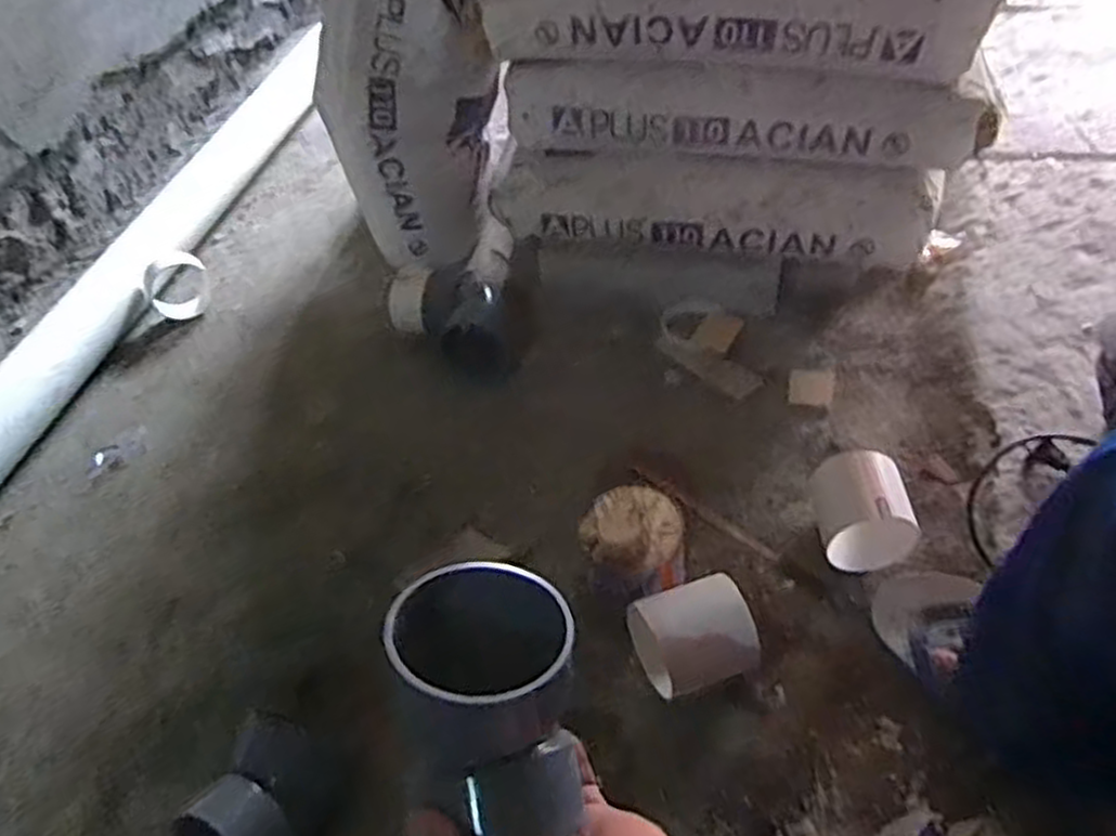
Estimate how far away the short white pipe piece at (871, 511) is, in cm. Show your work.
Opposite edges: (840, 452), (882, 569)
Actual size: about 12.4 cm
Apparent size = sqrt((882 - 840)^2 + (569 - 452)^2) = 124 px
Focal length: about 820 px
Distance from the camera = focal length * actual size / apparent size = 820 * 12.4 / 124 = 82.0 cm
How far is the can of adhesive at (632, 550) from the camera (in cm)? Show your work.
Opposite edges: (626, 484), (626, 602)
Actual size: about 11.5 cm
Apparent size = 602 - 484 = 118 px
Distance from the camera = focal length * actual size / apparent size = 820 * 11.5 / 118 = 79.9 cm
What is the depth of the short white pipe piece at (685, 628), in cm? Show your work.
Opposite edges: (637, 657), (752, 616)
Actual size: about 11.0 cm
Apparent size = sqrt((752 - 637)^2 + (657 - 616)^2) = 122 px
Distance from the camera = focal length * actual size / apparent size = 820 * 11.0 / 122 = 73.9 cm
